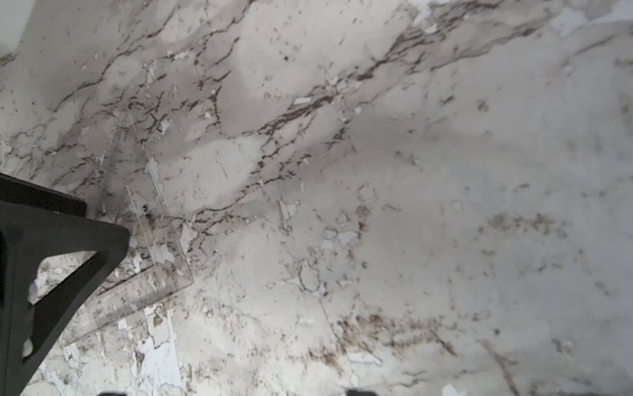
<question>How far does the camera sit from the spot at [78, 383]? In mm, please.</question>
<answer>180 millimetres.</answer>
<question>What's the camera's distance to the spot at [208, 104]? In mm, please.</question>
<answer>165 millimetres.</answer>
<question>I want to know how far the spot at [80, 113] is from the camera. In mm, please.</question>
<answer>182 millimetres.</answer>
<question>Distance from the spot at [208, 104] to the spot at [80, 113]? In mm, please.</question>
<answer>76 millimetres.</answer>
